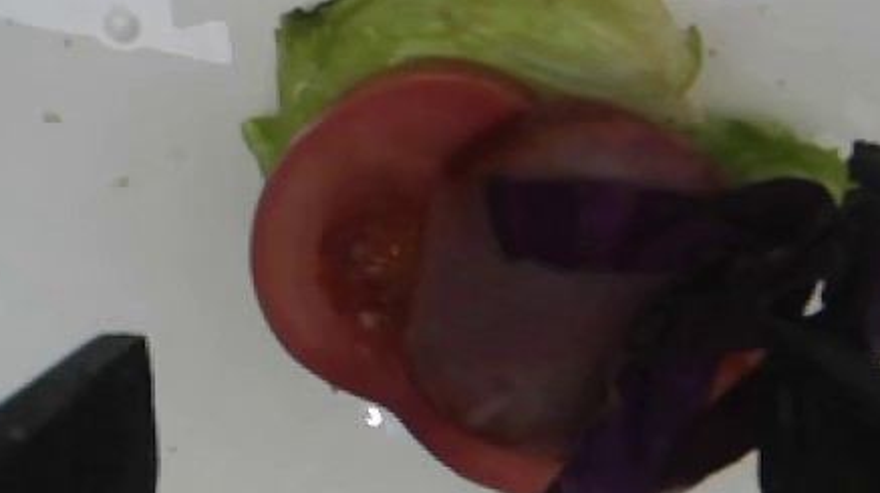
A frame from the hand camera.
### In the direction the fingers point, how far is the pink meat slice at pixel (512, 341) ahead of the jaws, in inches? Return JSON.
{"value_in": 1.3}

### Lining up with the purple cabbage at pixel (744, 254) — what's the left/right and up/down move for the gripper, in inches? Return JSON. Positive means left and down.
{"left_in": -1.6, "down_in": -0.3}

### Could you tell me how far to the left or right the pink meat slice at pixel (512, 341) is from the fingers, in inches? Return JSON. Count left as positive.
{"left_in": -0.3}

